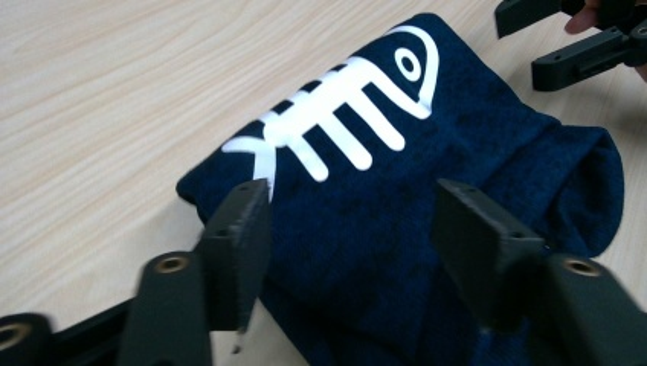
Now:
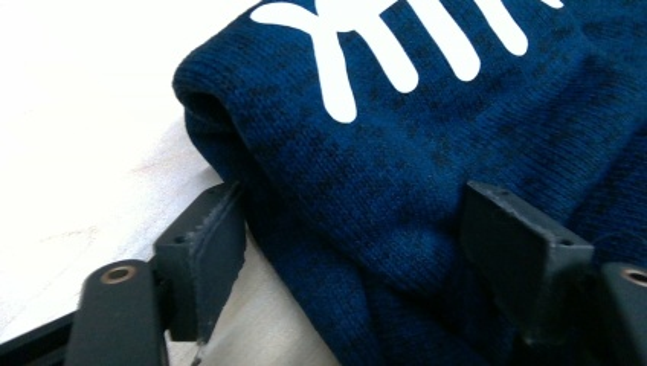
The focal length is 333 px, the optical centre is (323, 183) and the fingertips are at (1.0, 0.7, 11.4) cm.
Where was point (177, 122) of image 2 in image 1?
[168, 206]
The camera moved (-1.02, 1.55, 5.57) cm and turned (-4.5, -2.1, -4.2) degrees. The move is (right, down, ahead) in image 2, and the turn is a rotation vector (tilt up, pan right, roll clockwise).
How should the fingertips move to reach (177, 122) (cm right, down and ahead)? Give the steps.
Match in image 1: (168, 206)
Lens distortion: small
Corrected for the turn = (168, 206) rotated by (4.5, 2.1, 4.2) degrees = (182, 169)
Parallax in y = 169 − 122 = 47 px
Pixels from centre = 169 − 183 = -14 px
Depth = (focal length × move down − pixels from centre × move ahead) ÷ parallax = (333 × 1.55 − (-14) × 5.57) ÷ 47 = (516.15 − (-77.98)) ÷ 47 = 594.13 ÷ 47 = 12.6 cm
Right of the camera = (x − centre x) × depth ÷ focal length = (177 − 323) × 12.6 ÷ 333 = -5.5 cm
Down from the camera = (y − centre y) × depth ÷ focal length = (122 − 183) × 12.6 ÷ 333 = -2.3 cm
From the fingertips = (right, down, depth) − fingertips = (-5.5, -2.3, 12.6) − (1.0, 0.7, 11.4) = (-6.5, -3.0, 1.2) cm
Between the fingers? no
